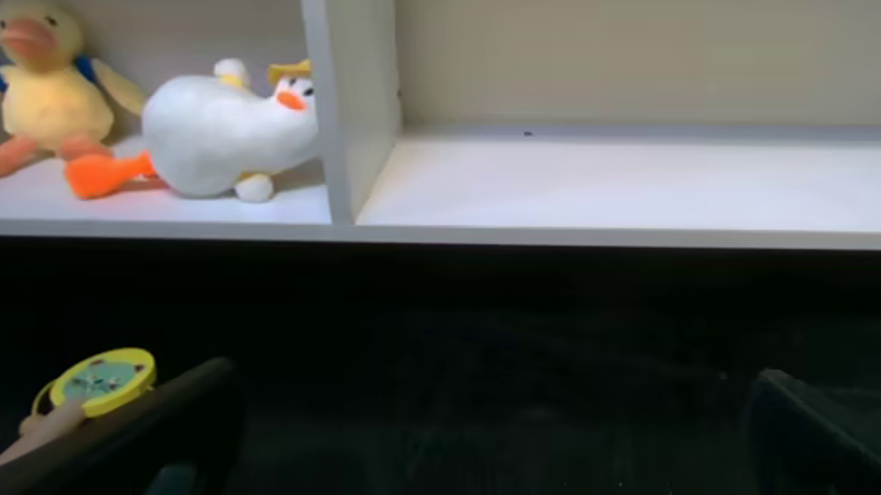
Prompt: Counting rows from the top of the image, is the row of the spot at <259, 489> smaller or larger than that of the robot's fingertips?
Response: Larger.

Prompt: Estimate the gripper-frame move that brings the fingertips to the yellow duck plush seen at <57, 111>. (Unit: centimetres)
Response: Left 30.7 cm, then down 3.6 cm, then forward 26.9 cm.

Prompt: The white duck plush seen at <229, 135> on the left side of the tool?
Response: Yes.

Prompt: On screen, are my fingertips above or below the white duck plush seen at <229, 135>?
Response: Below.

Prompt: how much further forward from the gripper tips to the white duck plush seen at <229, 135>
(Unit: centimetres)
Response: 20.8 cm.

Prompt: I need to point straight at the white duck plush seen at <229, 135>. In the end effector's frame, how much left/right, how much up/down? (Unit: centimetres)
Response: Left 15.7 cm, then down 3.1 cm.

